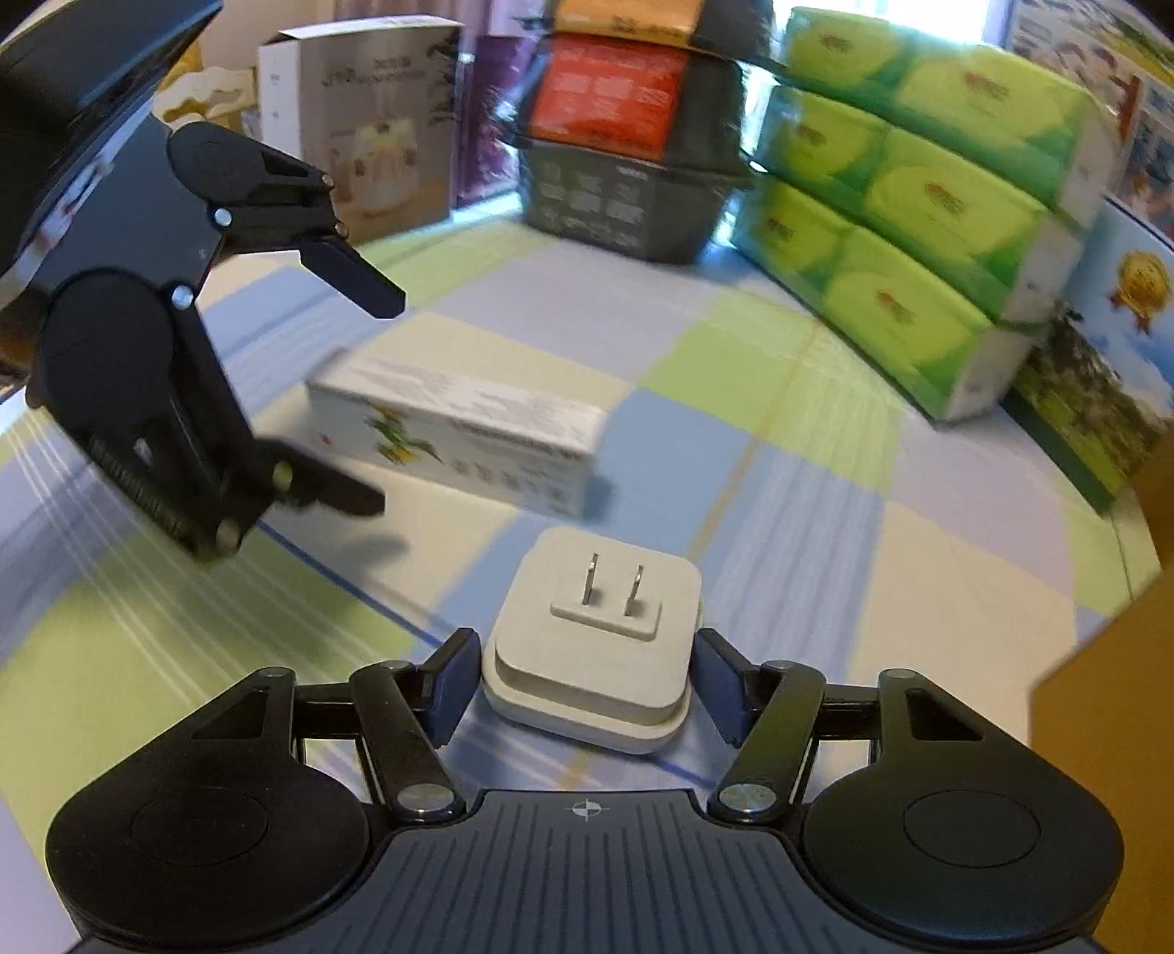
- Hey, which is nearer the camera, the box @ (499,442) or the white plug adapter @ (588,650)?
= white plug adapter
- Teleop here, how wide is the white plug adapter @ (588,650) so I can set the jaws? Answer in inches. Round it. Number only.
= 2
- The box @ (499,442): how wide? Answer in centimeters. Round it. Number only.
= 4
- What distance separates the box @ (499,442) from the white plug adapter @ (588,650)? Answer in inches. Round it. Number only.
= 4
